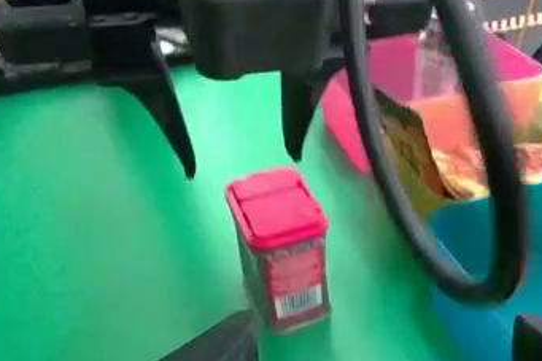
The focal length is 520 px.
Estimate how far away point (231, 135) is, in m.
0.51
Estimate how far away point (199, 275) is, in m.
0.37
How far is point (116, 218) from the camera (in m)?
0.42
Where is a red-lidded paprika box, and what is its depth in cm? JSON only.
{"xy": [275, 250], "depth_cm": 28.5}
